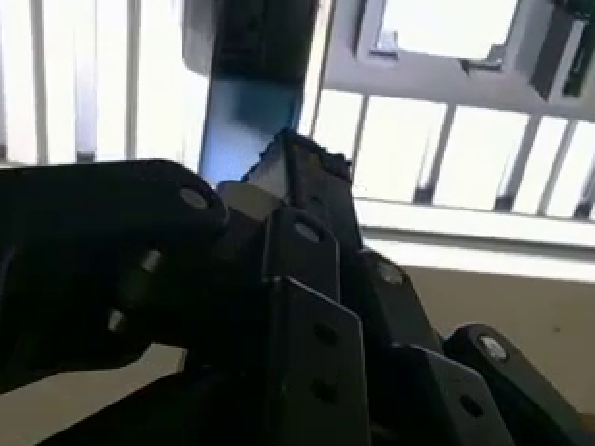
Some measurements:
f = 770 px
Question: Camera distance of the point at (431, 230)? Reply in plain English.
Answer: Around 37.8 centimeters.

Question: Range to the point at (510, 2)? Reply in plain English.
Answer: Looks like 29.2 centimeters.

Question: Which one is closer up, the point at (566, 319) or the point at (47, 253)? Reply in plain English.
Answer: The point at (47, 253) is in front.

